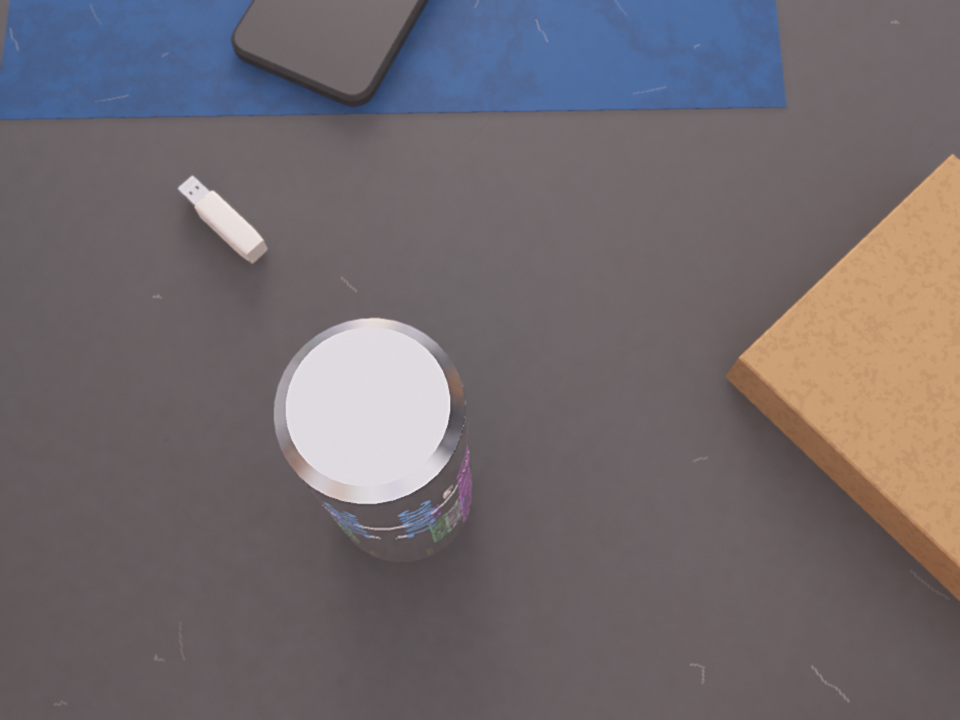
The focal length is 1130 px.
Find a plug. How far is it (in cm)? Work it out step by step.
Position in the image: (224, 220)
Opposite edges: (184, 182), (261, 255)
Size in pixels = √((261 − 184)² + (255 − 182)²) = 106 px
True size ≈ 4.5 cm
Distance = focal length × true size ÷ size in pixels = 1130 × 4.5 ÷ 106 = 48.0 cm
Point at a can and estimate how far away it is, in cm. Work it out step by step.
Position in the image: (379, 436)
Opposite edges: (315, 495), (458, 377)
Size in pixels = √((458 − 315)² + (495 − 377)²) = 185 px
True size ≈ 5.0 cm
Distance = focal length × true size ÷ size in pixels = 1130 × 5.0 ÷ 185 = 30.5 cm
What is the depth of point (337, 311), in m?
0.459
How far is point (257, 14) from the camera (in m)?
0.491
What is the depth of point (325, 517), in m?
0.434
